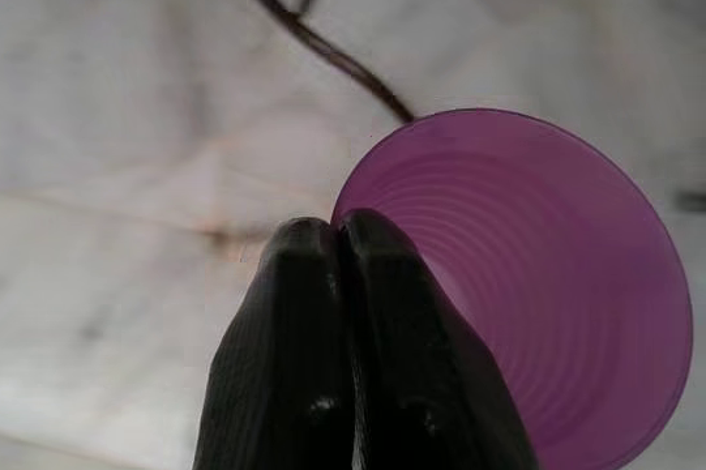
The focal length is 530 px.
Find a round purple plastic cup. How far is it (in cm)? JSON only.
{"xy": [542, 242], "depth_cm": 14.0}
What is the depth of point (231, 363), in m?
0.064
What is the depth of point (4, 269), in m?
0.815
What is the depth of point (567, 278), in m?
0.136
